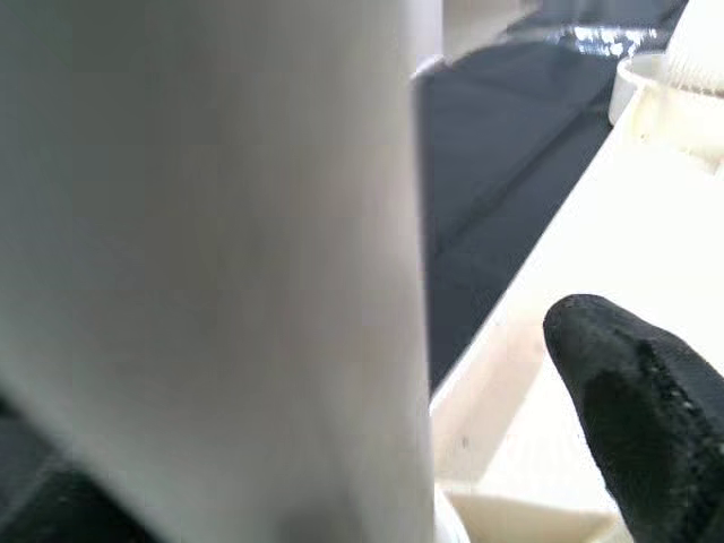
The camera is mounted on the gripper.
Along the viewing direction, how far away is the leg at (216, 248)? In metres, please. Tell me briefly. The range from the camera to the leg at (216, 248) is 0.061 m.
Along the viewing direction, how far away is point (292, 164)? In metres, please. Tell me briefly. The range from the camera to point (292, 164) is 0.066 m.
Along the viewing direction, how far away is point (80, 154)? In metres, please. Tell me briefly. The range from the camera to point (80, 154) is 0.054 m.
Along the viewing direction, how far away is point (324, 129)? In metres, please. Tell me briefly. The range from the camera to point (324, 129) is 0.069 m.
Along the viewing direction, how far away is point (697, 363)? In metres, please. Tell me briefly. The range from the camera to point (697, 363) is 0.067 m.
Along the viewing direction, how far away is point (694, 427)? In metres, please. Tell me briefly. The range from the camera to point (694, 427) is 0.059 m.
